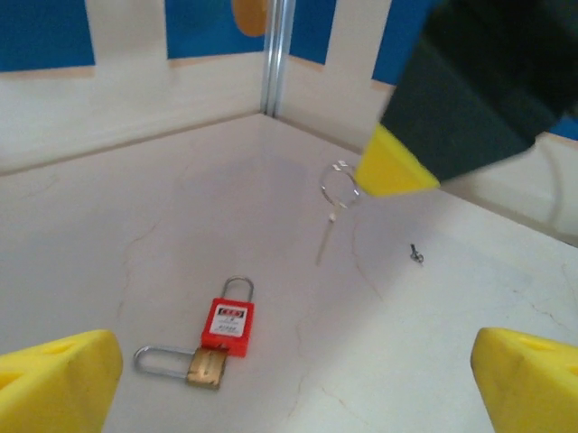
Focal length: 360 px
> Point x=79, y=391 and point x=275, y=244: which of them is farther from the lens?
Point x=275, y=244
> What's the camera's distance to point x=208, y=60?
Roughly 67.4 centimeters
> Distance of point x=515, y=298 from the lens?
Roughly 41.0 centimeters
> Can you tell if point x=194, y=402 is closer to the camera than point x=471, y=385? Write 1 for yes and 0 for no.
1
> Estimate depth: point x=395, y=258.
Roughly 44.2 centimeters
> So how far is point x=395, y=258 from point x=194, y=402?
Roughly 28.4 centimeters
